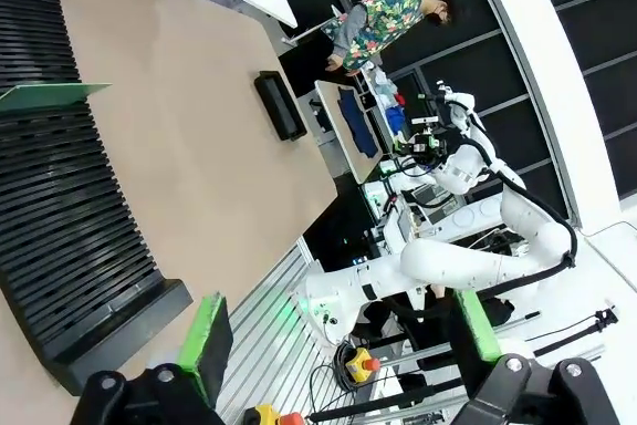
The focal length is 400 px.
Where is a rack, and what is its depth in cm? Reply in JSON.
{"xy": [54, 206], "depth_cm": 29.7}
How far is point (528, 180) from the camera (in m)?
4.75
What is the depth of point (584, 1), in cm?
408.1
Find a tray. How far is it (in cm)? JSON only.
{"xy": [279, 105], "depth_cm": 99.9}
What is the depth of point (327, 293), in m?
1.04
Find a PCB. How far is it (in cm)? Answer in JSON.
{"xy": [45, 96], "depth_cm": 29.0}
